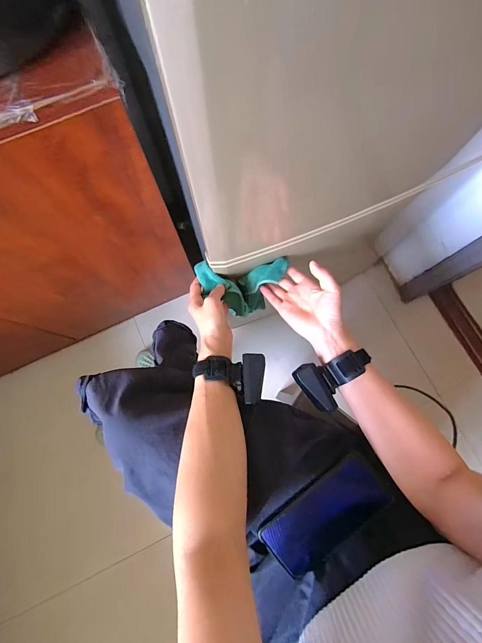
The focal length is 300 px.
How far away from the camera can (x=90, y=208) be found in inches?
17.55

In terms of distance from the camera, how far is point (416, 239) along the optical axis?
2.931ft

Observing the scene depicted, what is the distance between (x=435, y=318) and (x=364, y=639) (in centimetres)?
97.4

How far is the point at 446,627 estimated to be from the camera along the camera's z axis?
0.223 m

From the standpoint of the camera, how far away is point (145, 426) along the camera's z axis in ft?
1.269

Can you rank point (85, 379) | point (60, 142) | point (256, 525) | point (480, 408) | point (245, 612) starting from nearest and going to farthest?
point (245, 612), point (60, 142), point (256, 525), point (85, 379), point (480, 408)

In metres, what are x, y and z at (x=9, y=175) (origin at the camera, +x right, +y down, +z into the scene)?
(-0.292, -0.184, 0.361)

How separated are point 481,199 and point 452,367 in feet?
1.776

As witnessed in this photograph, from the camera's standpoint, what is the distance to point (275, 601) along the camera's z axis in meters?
0.377

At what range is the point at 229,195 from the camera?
547mm

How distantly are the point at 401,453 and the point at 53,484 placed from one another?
4.083ft

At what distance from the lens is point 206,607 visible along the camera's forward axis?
25.7cm

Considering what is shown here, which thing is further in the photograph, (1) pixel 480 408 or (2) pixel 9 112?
(1) pixel 480 408

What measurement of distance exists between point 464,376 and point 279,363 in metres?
0.599

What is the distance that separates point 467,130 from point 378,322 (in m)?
0.601

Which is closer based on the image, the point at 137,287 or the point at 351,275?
the point at 137,287

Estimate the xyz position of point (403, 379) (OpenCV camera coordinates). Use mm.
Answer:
(543, 193, 1035)

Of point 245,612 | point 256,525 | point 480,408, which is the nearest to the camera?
point 245,612

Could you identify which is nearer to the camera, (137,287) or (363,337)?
(137,287)

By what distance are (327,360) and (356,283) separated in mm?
718

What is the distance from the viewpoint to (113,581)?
109.0cm

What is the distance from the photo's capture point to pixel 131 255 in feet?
2.112

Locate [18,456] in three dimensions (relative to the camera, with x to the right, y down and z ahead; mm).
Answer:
(-810, 489, 1086)
